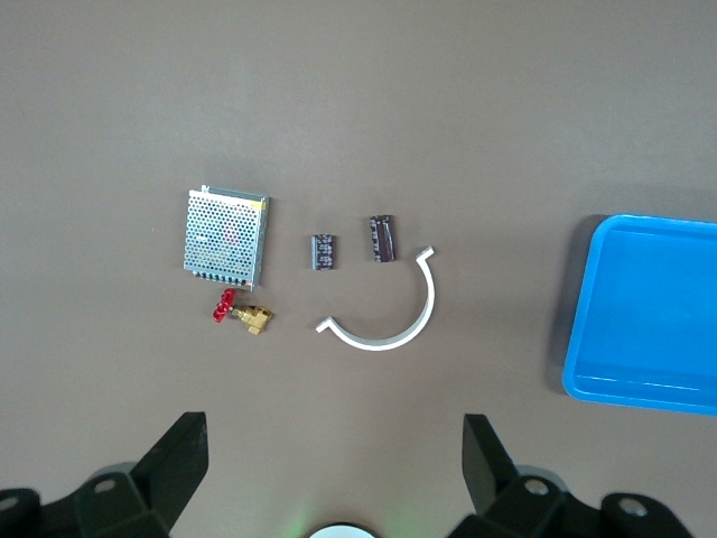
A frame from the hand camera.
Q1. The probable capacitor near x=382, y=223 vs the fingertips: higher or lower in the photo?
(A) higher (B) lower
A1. A

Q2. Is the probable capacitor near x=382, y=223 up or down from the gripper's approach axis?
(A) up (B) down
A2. A

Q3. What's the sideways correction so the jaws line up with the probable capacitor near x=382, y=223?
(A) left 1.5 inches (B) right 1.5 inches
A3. B

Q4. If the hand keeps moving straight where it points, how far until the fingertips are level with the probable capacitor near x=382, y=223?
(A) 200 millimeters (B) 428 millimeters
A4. B

